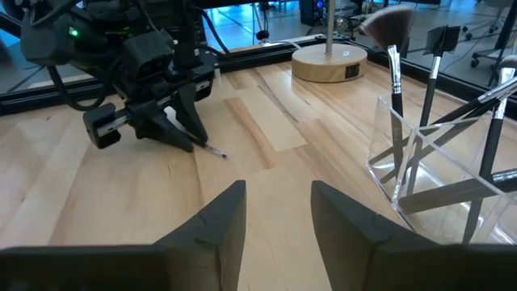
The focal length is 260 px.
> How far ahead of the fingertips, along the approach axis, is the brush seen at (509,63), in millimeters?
Approx. 104 mm
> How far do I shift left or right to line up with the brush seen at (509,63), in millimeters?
174 mm right
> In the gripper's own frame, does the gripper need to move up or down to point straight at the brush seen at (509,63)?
Up
